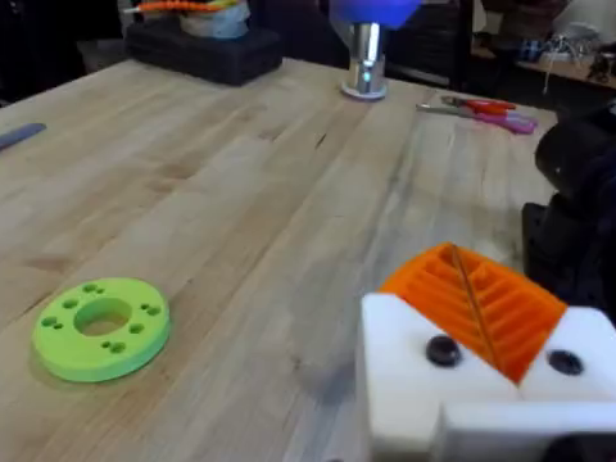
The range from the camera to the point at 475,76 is 1607 millimetres.
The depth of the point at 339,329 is 377 millimetres.
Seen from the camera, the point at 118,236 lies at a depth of 458 millimetres.
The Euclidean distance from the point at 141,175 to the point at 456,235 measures 361 millimetres.
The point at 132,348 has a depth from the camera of 328 millimetres.
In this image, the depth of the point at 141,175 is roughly 552 millimetres.
